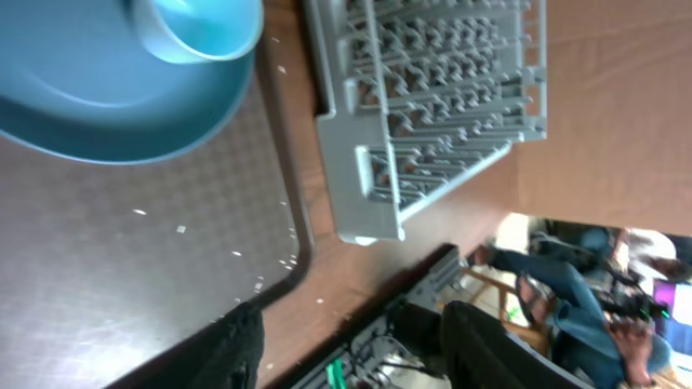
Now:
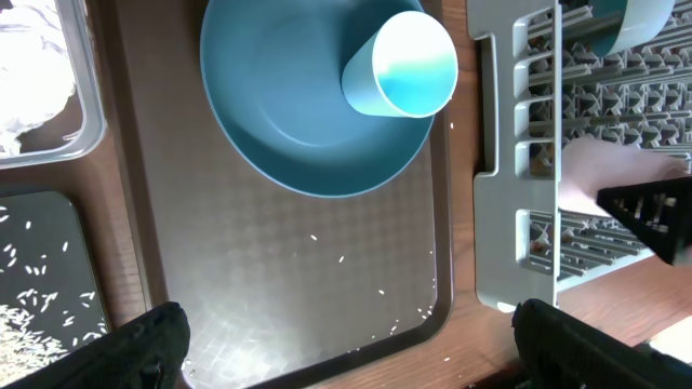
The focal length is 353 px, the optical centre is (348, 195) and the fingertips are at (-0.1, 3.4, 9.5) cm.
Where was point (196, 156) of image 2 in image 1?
out of view
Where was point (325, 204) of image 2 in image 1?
[146, 172]
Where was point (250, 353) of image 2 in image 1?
[86, 358]
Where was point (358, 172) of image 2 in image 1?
[174, 129]
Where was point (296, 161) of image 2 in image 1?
[91, 127]
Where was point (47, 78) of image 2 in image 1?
out of view
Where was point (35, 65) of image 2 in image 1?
out of view
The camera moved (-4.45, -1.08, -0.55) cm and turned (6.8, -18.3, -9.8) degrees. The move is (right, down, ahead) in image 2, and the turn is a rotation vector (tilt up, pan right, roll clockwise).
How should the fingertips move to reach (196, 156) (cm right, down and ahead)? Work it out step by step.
Same point in image 1: out of view, so can't triangulate
Depth ~ 28.6 cm
Right of the camera = (x - centre x) * depth / focal length = (196 - 348) * 28.6 / 353 = -12.3 cm
Down from the camera = (y - centre y) * depth / focal length = (156 - 195) * 28.6 / 353 = -3.2 cm
From the fingertips = (right, down, depth) - fingertips = (-12.3, -3.2, 28.6) - (-0.1, 3.4, 9.5) = (-12.2, -6.6, 19.1) cm
Between the fingers? no
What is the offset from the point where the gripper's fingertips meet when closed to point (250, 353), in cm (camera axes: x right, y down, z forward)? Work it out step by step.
Same point in image 1: (86, 358)
Lens distortion: small
Corrected for the turn = (86, 358) rotated by (-6.8, 18.3, 9.8) degrees = (200, 345)
Disparity in x = 200 - 250 = -50 px
Pixels from centre = 200 - 348 = -148 px
Depth = (focal length * move right - pixels from centre * move ahead) / disparity = (353 * (-4.45) - (-148) * (-0.55)) / (-50) = (-1570.85 - 81.4) / (-50) = -1652.25 / (-50) = 33.0 cm
Right of the camera ~ -9.3 cm
Down from the camera ~ 15.0 cm
From the fingertips = (right, down, depth) - fingertips = (-9.3, 15.0, 33.0) - (-0.1, 3.4, 9.5) = (-9.2, 11.6, 23.5) cm
Between the fingers? no
